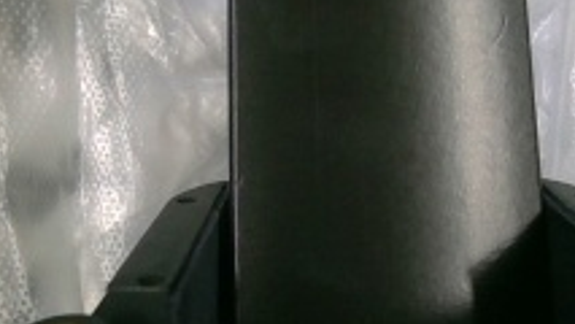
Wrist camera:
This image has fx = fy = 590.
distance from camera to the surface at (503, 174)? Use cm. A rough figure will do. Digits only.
9
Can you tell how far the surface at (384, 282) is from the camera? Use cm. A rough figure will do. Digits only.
8
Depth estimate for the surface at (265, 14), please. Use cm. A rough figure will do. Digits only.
9
